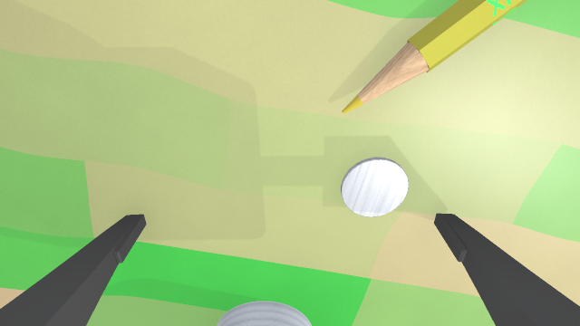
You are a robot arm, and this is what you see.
If I'm looking through this camera, how far away is the pencil seen at x=435, y=44?
=> Approx. 0.080 m
If I'm looking through this camera, how far away is the coin seen at x=374, y=186?
=> Approx. 0.107 m
If I'm looking through this camera, how far away is point x=271, y=139?
=> Approx. 0.101 m
If I'm looking through this camera, how far away is point x=42, y=199?
=> Approx. 0.110 m
If I'm looking through this camera, how far away is point x=201, y=177?
=> Approx. 0.107 m
If I'm looking through this camera, how far away is point x=205, y=142?
=> Approx. 0.102 m
